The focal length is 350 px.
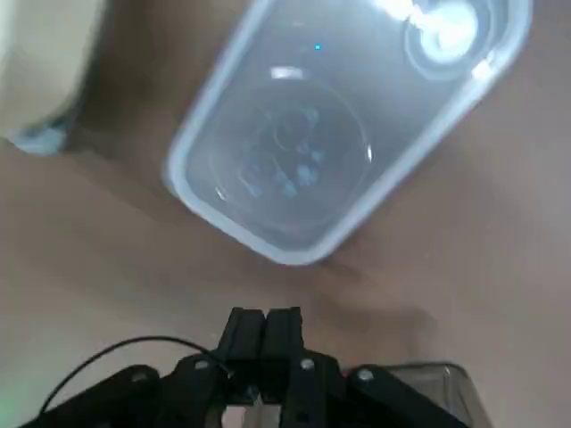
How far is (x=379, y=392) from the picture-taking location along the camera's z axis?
0.091m

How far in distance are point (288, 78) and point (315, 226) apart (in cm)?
8.8

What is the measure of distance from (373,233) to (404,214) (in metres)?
0.022

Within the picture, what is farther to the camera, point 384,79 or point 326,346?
point 326,346

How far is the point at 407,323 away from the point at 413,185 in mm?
108

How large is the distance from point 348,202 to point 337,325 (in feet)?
0.334

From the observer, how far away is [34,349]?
30.0 centimetres

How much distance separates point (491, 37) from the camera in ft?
0.523

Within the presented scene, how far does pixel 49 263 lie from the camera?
252 mm

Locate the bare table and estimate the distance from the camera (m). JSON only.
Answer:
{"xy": [80, 259], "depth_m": 0.247}

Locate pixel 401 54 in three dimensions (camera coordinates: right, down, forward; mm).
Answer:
(55, -79, 167)

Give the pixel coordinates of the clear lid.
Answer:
[330,124]

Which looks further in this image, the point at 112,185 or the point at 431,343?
the point at 431,343

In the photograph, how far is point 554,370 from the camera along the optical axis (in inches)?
10.13

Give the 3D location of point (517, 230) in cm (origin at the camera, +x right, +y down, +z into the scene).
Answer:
(13.8, 0.8, 20.6)

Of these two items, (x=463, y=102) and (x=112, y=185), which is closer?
(x=463, y=102)

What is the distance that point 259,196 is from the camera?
0.210 m

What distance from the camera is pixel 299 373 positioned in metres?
0.098

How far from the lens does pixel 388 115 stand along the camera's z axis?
18.1cm
